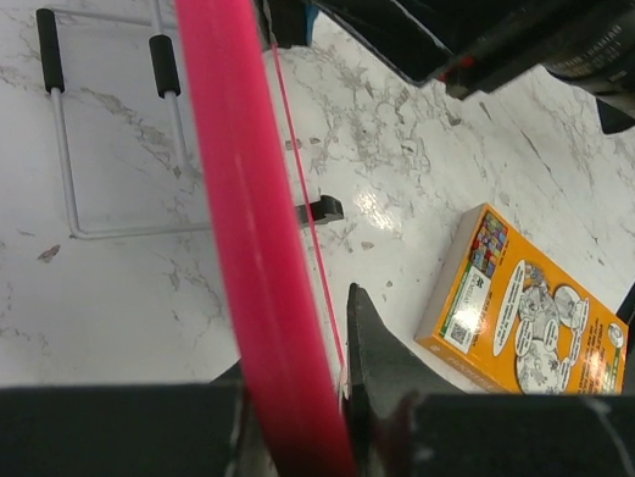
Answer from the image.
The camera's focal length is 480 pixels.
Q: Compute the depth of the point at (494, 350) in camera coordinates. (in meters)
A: ~0.358 meters
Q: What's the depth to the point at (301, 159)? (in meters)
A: ~0.362 meters
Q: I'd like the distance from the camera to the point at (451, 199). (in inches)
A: ~16.4 inches
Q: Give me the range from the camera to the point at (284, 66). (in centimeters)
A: ~38.0 centimeters
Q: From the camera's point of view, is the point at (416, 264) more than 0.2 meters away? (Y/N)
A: Y
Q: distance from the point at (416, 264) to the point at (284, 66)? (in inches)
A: ~7.4 inches
